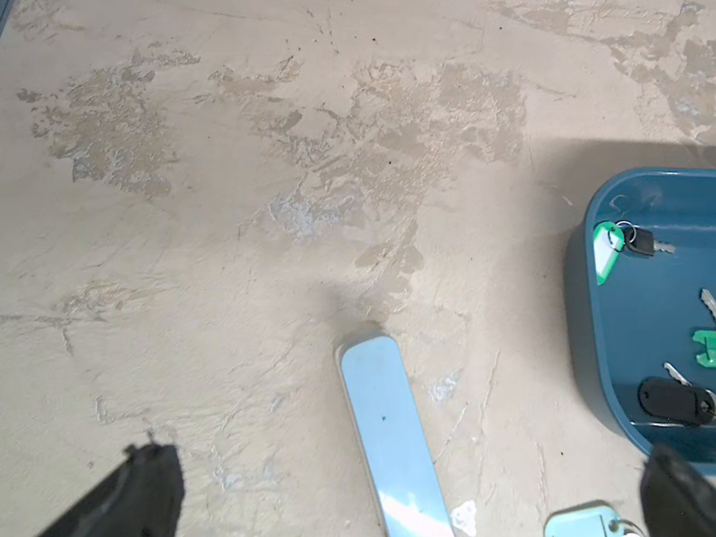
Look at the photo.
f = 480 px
Is the green tag at (610, 241) less than 100 millimetres from where the fingers end?
Options: Yes | No

No

